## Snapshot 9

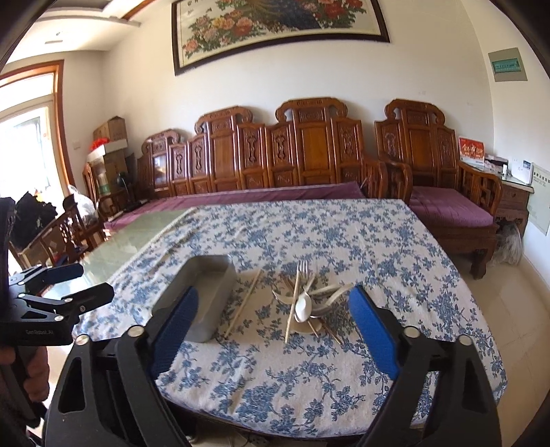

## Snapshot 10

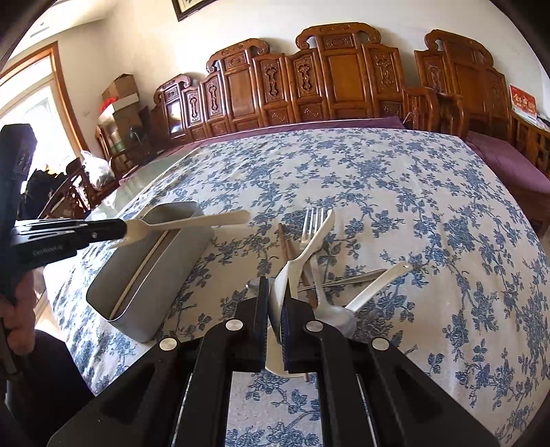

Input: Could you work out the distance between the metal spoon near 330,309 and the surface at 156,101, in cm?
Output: ~218.0 cm
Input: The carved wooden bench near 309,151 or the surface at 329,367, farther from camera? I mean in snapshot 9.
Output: the carved wooden bench near 309,151
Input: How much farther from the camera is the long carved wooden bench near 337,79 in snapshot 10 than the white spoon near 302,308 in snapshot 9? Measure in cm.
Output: 62.0 cm
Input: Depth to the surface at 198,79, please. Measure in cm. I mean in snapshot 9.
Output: ~137.4 cm
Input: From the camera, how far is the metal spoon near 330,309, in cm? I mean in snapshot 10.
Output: ~16.0 cm
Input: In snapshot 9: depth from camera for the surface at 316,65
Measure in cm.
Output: ~116.8 cm
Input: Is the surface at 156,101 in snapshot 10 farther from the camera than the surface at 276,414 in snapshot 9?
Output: yes
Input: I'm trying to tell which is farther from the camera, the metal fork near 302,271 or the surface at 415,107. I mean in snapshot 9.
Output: the surface at 415,107
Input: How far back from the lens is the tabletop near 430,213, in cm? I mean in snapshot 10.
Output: ~23.5 cm
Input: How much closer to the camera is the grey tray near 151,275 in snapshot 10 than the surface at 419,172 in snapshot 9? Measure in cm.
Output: 101.3 cm
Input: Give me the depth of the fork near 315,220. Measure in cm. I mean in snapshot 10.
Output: ~28.0 cm
